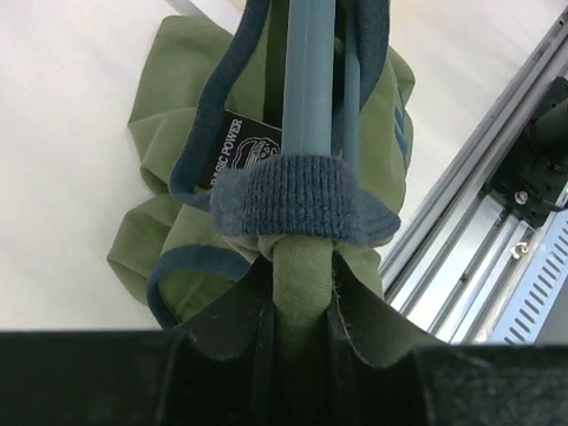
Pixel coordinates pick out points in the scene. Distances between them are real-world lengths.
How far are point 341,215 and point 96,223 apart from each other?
0.302 metres

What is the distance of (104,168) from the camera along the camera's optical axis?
371mm

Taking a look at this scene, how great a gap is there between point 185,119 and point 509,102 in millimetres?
370

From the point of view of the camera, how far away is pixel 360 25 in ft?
0.439

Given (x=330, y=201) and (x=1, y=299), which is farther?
(x=1, y=299)

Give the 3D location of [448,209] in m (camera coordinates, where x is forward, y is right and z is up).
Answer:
(0.445, 0.160, 0.004)

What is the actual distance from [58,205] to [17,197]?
29 millimetres

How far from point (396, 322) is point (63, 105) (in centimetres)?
37.3

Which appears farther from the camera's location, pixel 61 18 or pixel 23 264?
pixel 61 18

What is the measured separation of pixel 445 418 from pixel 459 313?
408 millimetres

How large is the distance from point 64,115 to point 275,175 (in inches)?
13.28

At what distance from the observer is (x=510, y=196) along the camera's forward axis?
45.0cm

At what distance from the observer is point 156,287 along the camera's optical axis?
0.315 metres

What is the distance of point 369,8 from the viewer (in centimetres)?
13.1

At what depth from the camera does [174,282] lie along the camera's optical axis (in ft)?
1.027

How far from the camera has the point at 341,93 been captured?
0.454 ft

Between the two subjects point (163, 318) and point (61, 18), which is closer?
point (163, 318)

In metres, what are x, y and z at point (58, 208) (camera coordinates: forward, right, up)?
(0.353, -0.171, 0.004)

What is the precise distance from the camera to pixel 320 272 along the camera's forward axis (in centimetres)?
9.6

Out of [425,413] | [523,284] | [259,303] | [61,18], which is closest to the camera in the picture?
[425,413]

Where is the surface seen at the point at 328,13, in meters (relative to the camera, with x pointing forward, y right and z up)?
(0.106, 0.011, 0.047)

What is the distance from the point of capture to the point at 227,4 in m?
0.428

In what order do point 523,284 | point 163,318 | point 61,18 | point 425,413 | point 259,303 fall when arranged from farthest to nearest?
1. point 523,284
2. point 61,18
3. point 163,318
4. point 259,303
5. point 425,413
